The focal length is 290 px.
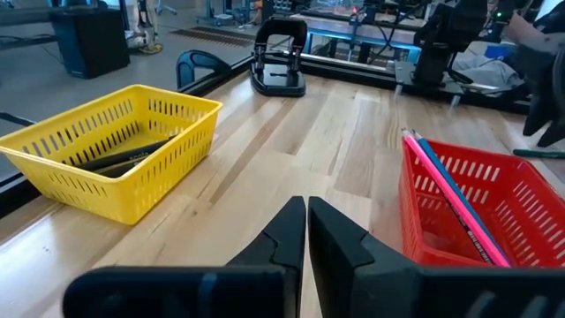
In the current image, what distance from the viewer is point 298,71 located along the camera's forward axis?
1.877 feet

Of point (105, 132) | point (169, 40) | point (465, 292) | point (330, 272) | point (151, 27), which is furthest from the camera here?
point (169, 40)

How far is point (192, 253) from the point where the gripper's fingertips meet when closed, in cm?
13.5

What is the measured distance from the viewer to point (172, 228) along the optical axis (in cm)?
22.7

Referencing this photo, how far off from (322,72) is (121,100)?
419mm

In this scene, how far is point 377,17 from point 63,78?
286.1 cm

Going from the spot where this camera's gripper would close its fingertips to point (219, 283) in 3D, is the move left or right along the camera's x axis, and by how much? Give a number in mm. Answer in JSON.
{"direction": "left", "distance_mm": 18}

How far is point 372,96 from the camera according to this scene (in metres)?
0.54

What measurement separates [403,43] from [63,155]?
60.73 inches

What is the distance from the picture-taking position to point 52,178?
0.684 ft

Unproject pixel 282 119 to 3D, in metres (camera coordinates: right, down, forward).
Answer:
(-0.002, -0.060, 0.415)

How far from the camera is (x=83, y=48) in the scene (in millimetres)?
2622

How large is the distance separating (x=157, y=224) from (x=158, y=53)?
4.03m

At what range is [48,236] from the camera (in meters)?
0.21

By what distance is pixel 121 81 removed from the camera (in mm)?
2763

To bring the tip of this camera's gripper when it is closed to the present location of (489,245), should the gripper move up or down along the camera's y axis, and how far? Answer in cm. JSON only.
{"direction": "down", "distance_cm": 3.8}

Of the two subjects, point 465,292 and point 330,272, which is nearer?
point 465,292

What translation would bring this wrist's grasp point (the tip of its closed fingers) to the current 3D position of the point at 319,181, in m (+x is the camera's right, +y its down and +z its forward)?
(0.026, 0.002, 0.189)

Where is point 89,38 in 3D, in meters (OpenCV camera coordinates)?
(-1.833, -1.157, 2.659)

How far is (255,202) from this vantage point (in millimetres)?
261

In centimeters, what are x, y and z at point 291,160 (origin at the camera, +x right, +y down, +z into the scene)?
(0.8, -0.1, 32.8)

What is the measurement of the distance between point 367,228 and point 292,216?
18.3cm

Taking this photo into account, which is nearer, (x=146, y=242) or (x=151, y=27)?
(x=146, y=242)

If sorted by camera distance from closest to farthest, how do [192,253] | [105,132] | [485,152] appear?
[192,253] < [485,152] < [105,132]

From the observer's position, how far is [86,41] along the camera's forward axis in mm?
2638

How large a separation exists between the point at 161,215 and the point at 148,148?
0.08m

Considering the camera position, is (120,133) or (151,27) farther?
(151,27)
